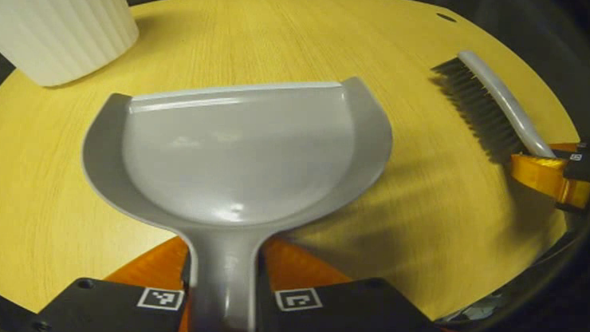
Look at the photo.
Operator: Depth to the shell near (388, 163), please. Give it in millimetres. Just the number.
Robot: Not in frame.
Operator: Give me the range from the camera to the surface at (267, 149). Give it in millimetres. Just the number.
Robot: 165
